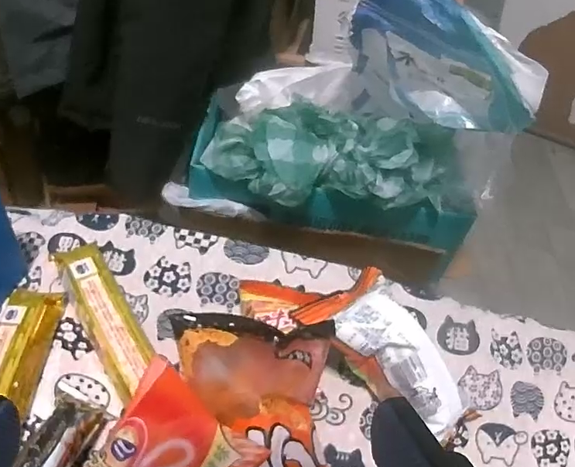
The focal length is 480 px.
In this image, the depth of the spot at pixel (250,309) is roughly 35.0 centimeters.
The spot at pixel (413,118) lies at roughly 48.0 centimeters from the camera.
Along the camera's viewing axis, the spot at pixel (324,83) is 64.0 centimeters out.
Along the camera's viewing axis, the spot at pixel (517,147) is 148.8 centimeters out.
